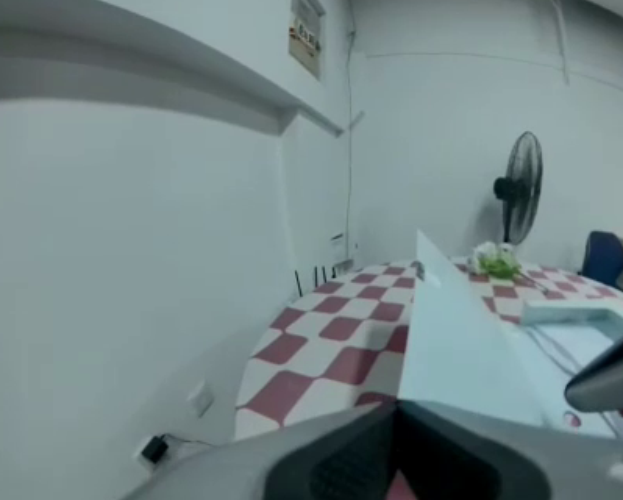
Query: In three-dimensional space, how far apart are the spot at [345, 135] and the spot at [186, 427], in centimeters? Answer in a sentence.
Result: The straight-line distance between the spot at [345, 135] and the spot at [186, 427] is 194.1 cm.
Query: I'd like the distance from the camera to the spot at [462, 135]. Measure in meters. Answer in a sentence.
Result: The camera is separated from the spot at [462, 135] by 1.438 m.
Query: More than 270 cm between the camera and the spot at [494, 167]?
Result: no
